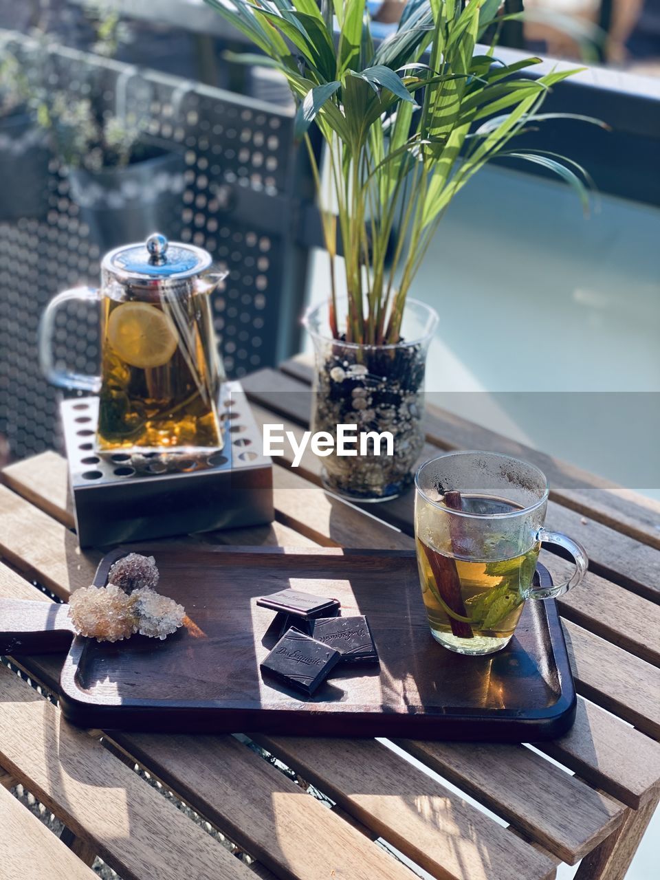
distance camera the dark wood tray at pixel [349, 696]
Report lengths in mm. 863 mm
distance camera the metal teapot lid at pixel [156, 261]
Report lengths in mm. 976 mm
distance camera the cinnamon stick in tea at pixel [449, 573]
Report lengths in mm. 876 mm
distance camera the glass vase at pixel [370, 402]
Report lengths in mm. 1022 mm
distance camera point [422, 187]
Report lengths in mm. 1000 mm
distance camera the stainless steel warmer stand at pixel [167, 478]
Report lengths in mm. 1002 mm
